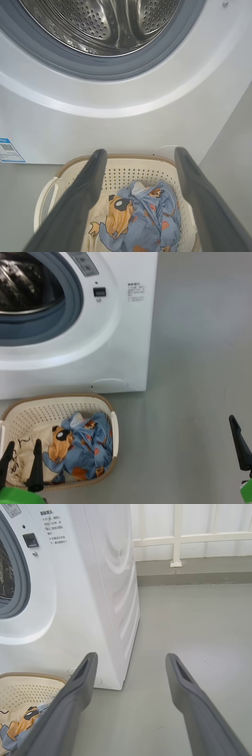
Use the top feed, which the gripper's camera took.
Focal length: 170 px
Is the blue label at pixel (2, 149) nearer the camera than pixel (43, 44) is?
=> No
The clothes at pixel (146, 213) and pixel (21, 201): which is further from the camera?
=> Pixel (21, 201)
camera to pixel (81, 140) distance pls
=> Roughly 0.416 m
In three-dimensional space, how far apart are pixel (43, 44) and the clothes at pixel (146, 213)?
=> Roughly 0.386 m
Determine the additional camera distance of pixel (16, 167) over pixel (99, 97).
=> Roughly 0.168 m
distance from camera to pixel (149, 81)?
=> Roughly 0.313 m
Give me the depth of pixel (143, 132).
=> Roughly 0.392 m
